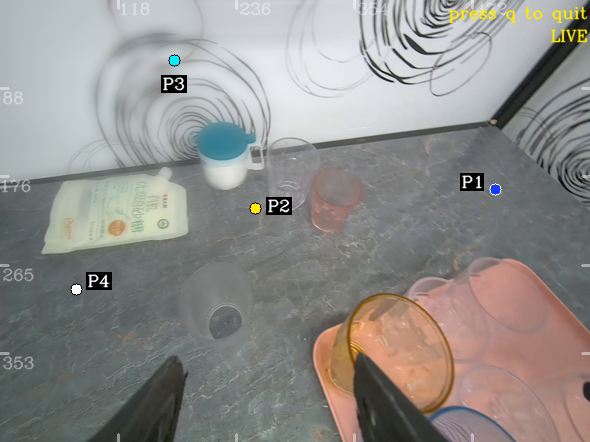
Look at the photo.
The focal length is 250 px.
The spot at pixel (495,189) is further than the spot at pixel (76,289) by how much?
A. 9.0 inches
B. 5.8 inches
A
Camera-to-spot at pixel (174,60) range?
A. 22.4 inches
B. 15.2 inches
B
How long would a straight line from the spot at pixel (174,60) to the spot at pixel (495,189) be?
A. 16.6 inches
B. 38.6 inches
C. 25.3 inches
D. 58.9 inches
C
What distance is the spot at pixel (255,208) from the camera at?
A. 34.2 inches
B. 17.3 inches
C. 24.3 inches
B
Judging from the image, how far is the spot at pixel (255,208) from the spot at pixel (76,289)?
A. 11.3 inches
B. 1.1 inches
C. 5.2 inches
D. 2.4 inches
A
